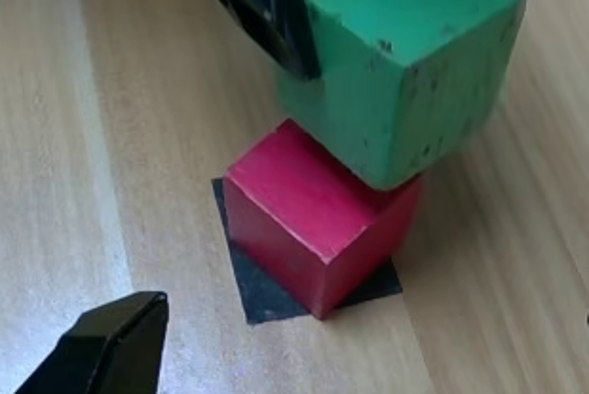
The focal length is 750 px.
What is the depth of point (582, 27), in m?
0.281
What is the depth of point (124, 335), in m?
0.105
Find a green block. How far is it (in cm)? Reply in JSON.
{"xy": [413, 14], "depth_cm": 16.3}
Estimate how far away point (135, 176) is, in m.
0.246
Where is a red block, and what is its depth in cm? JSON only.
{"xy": [308, 219], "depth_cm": 20.0}
